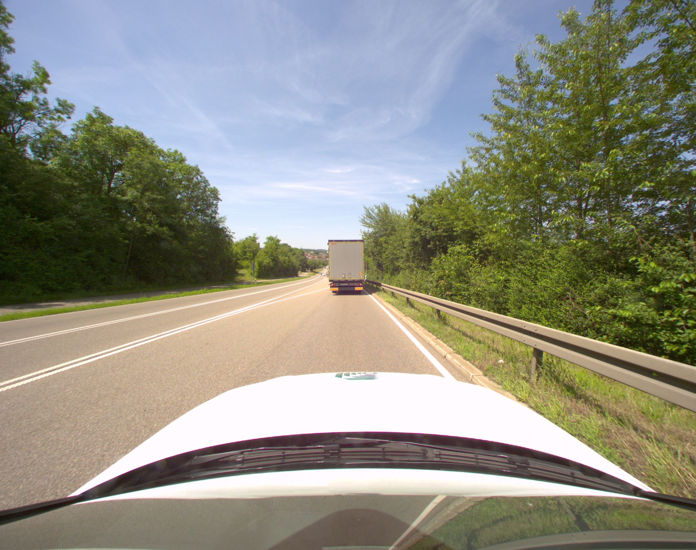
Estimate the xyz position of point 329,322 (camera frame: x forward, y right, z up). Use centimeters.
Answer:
(815, -73, -152)

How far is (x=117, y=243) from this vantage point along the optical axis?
22313mm

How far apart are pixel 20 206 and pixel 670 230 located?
99.9 feet

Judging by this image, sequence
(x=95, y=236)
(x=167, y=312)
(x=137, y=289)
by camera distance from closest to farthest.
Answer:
(x=167, y=312) < (x=95, y=236) < (x=137, y=289)

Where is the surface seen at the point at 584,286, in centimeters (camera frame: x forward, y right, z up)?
(552, 491, -27)

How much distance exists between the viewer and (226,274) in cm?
4695

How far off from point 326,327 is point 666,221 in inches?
284

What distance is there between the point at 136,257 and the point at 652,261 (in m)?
33.5

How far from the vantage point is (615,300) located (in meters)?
4.50

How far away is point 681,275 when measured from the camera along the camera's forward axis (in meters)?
3.57

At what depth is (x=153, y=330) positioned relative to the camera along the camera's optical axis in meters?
7.25

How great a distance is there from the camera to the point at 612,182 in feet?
15.5

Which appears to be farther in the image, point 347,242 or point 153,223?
point 153,223

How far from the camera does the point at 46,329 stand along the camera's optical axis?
7.47m

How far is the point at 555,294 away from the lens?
604 centimetres

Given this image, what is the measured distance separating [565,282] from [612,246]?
1114 millimetres

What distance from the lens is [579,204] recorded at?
6.95 m

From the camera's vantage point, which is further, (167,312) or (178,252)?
(178,252)

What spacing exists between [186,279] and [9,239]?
17.0 m

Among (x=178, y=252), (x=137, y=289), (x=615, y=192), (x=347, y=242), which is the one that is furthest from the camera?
(x=178, y=252)

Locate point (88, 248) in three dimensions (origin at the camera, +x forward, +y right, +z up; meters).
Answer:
(20.41, -20.73, 1.92)

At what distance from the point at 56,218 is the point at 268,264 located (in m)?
53.7

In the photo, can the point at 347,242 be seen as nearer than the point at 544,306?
No
